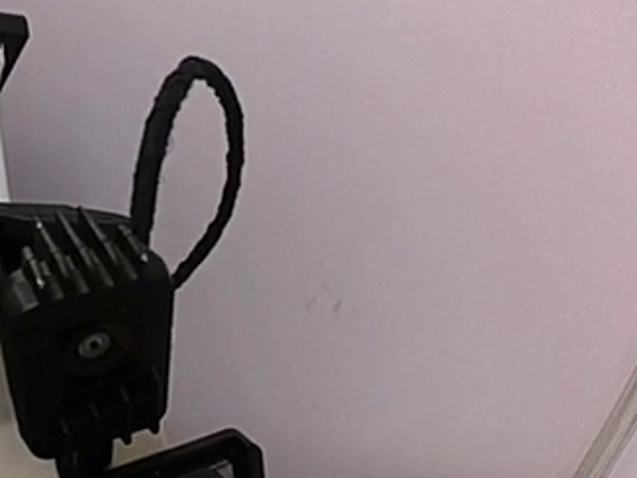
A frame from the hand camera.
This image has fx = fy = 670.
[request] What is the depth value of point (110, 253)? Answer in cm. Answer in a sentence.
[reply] Point (110, 253) lies at roughly 12.4cm from the camera.
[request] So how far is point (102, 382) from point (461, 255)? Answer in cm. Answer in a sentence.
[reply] Point (102, 382) and point (461, 255) are 59.6cm apart.
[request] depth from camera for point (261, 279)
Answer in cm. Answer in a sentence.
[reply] The range from the camera to point (261, 279) is 65.9cm.
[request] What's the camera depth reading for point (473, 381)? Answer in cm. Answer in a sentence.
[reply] Point (473, 381) is at a depth of 75.2cm.
